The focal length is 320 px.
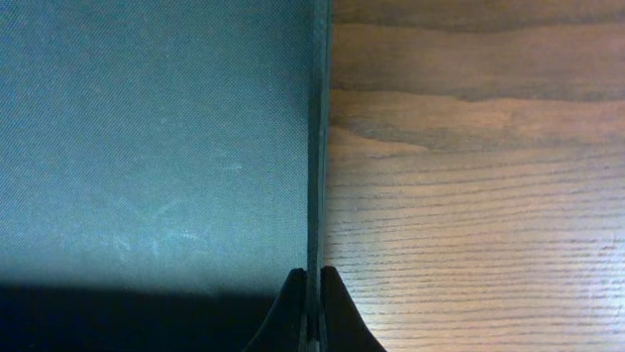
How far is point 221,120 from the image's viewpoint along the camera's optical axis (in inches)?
5.23

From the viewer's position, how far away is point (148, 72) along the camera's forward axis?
128 mm

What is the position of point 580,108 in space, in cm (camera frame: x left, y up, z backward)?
(-10.9, 2.7, -13.1)

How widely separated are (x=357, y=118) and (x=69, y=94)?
0.120 m

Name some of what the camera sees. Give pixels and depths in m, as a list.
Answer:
- bare floor (144, 146): 0.136 m
- thin wall (316, 146): 0.134 m

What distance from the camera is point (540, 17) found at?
0.122 meters

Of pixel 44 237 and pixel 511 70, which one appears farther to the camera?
pixel 44 237

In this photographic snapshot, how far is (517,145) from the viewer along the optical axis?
135 mm

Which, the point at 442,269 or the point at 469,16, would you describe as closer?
the point at 469,16

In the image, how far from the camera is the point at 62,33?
12.4 cm

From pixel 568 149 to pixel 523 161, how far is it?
18mm

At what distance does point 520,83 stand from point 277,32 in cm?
9.8

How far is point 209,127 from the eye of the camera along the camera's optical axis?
134mm

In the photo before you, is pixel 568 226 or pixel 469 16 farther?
pixel 568 226

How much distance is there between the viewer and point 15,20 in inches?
4.85

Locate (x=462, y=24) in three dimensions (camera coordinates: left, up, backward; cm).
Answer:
(-5.7, 5.8, -12.3)

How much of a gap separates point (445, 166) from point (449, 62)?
42 millimetres

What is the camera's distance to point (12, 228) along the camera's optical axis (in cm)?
14.8
